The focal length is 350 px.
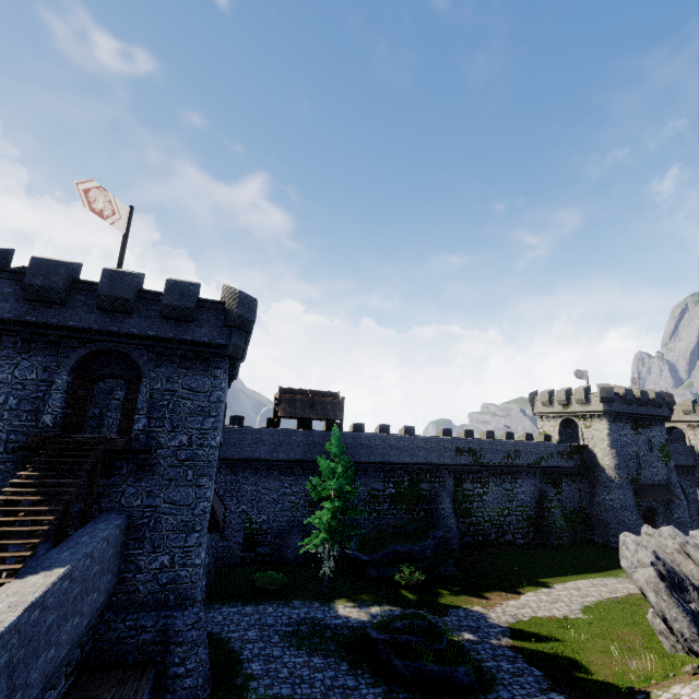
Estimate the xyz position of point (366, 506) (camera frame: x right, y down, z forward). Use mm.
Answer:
(1555, 14392, 32094)

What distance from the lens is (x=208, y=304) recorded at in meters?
16.9

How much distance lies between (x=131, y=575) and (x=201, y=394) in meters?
7.67

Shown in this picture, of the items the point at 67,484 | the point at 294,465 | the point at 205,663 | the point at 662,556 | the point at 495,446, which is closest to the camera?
the point at 67,484

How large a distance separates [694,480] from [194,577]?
205ft

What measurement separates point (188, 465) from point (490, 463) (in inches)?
1227

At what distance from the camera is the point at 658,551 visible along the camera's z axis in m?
16.9

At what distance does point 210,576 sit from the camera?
923 inches

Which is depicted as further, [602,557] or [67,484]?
[602,557]

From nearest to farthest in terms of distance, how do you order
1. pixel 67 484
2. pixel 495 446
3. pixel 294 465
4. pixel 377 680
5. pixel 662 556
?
pixel 67 484
pixel 377 680
pixel 662 556
pixel 294 465
pixel 495 446

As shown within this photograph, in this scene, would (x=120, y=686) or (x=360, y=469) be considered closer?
(x=120, y=686)

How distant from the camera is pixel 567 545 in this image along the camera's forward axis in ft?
118

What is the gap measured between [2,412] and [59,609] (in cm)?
938

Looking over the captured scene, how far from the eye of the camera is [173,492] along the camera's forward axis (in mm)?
15336

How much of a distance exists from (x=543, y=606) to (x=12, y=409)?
3095cm

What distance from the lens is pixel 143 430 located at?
50.1ft

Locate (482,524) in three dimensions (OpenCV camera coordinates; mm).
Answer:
(13491, 17821, 35531)

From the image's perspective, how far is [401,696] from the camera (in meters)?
14.1

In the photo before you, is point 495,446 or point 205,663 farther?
point 495,446

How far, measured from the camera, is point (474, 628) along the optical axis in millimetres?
19500

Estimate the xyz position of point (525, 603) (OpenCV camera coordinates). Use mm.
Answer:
(11584, 16677, 22953)

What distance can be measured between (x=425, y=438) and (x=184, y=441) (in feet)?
80.8

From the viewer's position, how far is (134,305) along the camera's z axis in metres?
15.8
